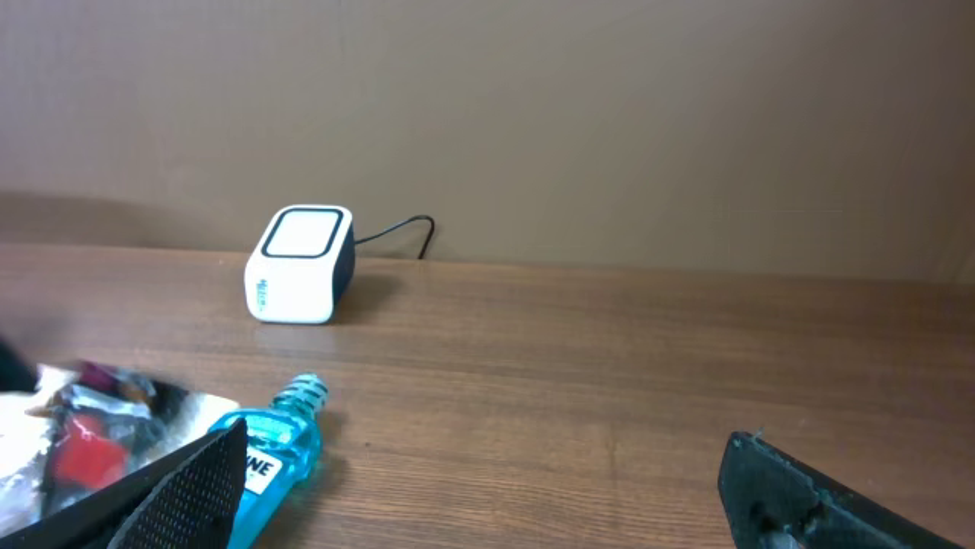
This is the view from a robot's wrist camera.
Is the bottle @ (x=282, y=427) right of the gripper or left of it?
Left.
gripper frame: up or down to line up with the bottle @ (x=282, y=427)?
Down.
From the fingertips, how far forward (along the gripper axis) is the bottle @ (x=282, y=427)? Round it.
0.17 m.
